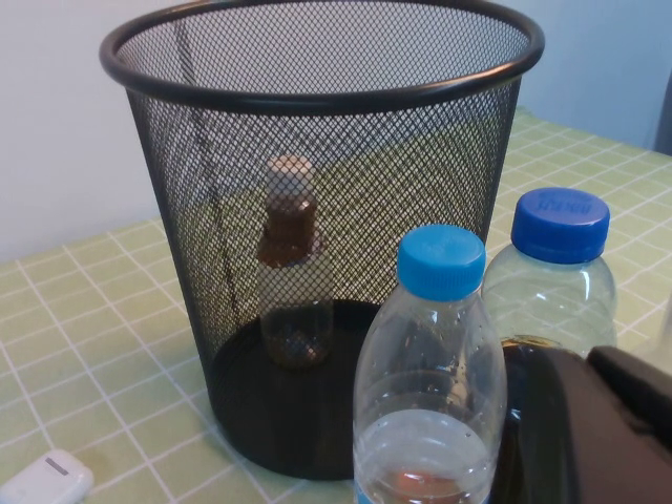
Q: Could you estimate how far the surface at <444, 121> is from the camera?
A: Approximately 28.6 centimetres.
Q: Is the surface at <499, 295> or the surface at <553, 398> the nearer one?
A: The surface at <553, 398>.
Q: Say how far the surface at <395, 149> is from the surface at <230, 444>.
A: Approximately 26.4 centimetres.
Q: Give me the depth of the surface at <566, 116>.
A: Approximately 101.8 centimetres.
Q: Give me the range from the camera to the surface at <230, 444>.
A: Approximately 44.9 centimetres.
